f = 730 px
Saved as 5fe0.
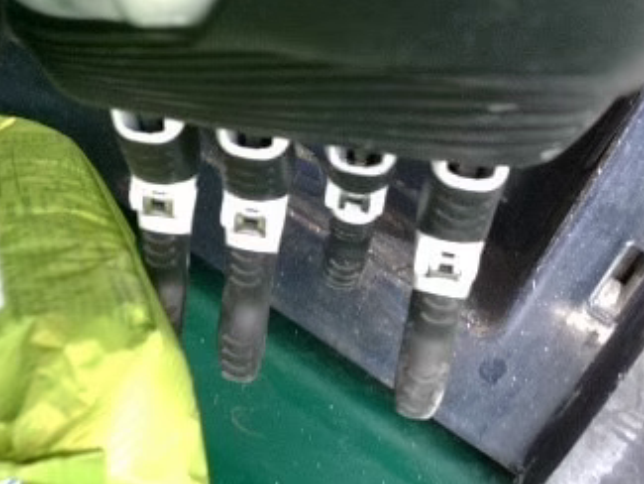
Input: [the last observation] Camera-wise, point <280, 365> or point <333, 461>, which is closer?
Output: point <333, 461>
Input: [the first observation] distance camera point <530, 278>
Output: 239 millimeters
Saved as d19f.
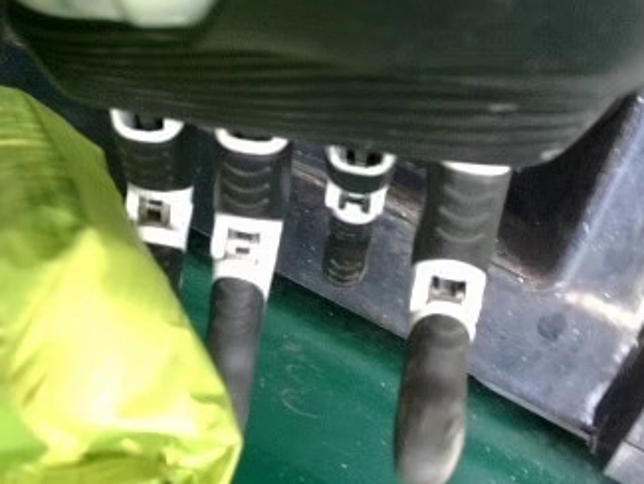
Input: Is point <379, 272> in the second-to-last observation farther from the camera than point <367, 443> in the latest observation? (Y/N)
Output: Y
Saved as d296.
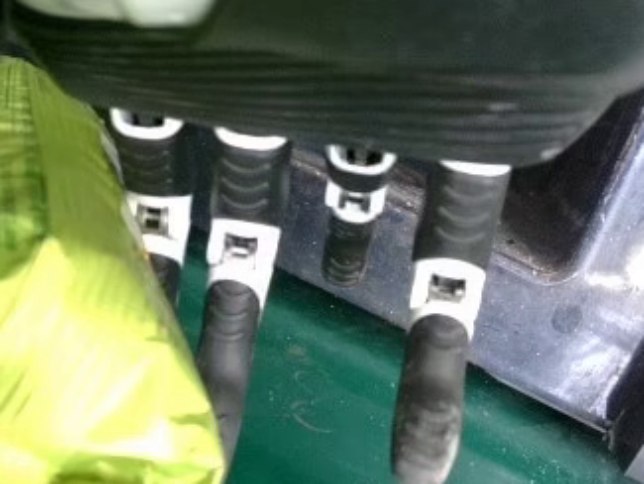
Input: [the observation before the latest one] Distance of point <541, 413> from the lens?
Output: 235 millimeters
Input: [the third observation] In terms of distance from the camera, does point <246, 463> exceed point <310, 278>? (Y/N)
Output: N
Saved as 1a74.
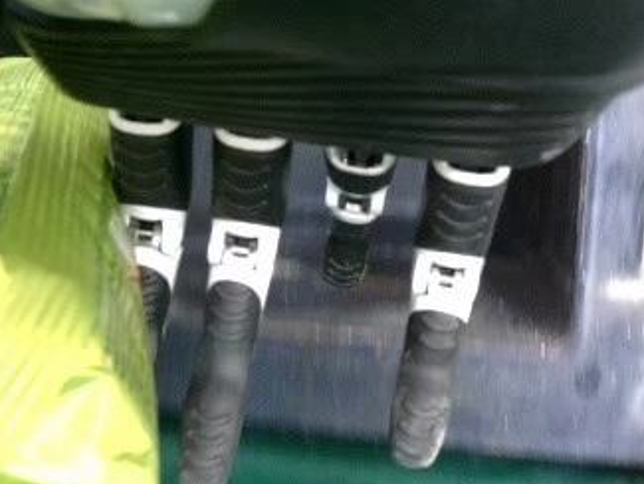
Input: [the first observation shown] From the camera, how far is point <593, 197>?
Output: 231 millimeters
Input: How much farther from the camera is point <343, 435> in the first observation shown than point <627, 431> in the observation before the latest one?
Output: 31 millimeters
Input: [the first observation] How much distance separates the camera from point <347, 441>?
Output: 227 millimeters
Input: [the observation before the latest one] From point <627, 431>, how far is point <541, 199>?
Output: 77 millimeters
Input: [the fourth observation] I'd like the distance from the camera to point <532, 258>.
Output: 226 millimeters
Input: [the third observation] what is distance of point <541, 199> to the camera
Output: 227 millimeters
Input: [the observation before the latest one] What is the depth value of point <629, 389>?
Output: 209 millimeters
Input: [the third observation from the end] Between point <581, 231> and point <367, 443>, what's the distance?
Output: 98 millimeters
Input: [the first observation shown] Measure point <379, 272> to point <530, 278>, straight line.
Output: 53 millimeters
